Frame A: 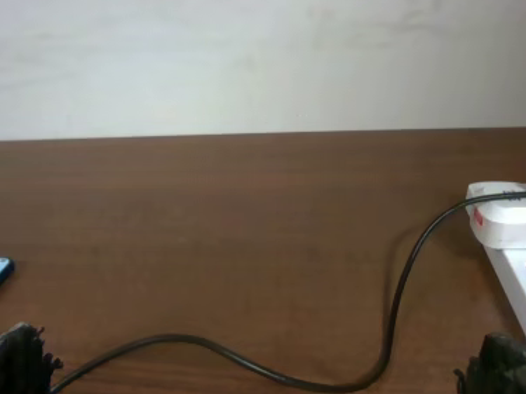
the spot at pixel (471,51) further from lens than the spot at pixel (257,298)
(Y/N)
Y

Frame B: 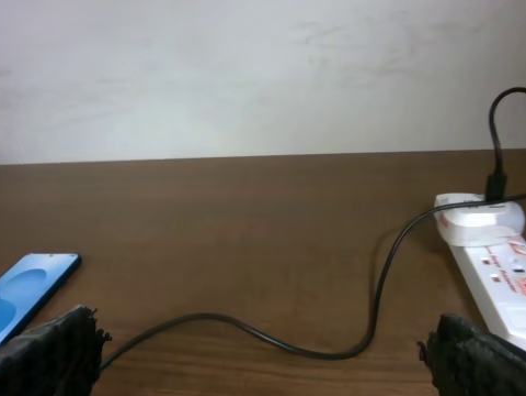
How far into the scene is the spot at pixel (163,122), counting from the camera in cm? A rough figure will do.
63 cm

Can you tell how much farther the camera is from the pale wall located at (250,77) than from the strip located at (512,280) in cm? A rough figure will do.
28 cm

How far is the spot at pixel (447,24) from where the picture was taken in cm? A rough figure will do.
50 cm

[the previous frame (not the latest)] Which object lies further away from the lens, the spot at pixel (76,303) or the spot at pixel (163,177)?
the spot at pixel (163,177)

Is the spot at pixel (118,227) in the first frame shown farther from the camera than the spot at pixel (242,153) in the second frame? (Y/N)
N

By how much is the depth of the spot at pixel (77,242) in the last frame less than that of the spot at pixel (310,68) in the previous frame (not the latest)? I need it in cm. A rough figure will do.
13 cm

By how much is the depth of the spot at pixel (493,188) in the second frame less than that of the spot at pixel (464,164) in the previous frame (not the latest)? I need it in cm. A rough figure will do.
18 cm

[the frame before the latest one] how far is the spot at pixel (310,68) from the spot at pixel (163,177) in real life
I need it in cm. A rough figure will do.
23 cm

